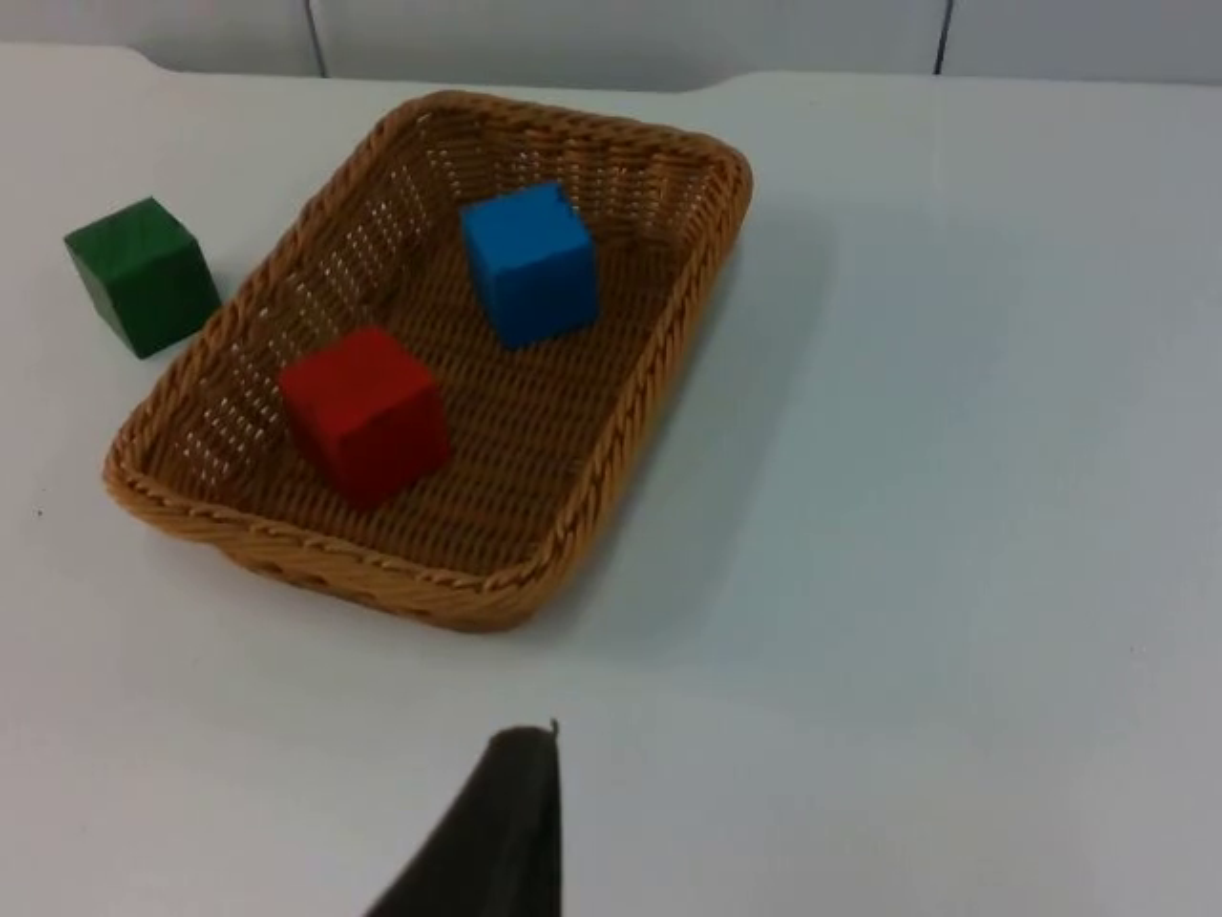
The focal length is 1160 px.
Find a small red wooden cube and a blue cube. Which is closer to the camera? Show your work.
Small red wooden cube: pixel (363, 402), depth ≈ 46.9 cm
Blue cube: pixel (527, 239), depth ≈ 53.0 cm
Comparison: 46.9 < 53.0
Answer: small red wooden cube
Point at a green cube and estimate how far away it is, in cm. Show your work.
Location: (138, 258)
Edges: (117, 213), (176, 341)
Size in the image = √((176 - 117)² + (341 - 213)²) = 141 px
Physical size ≈ 6.7 cm
Distance = focal length × physical size / size in the image = 1160 × 6.7 / 141 = 55.1 cm
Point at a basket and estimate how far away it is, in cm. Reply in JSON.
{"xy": [472, 545], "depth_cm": 48.4}
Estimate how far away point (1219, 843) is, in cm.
40.0
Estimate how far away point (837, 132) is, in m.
0.685
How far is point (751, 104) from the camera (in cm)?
71.0
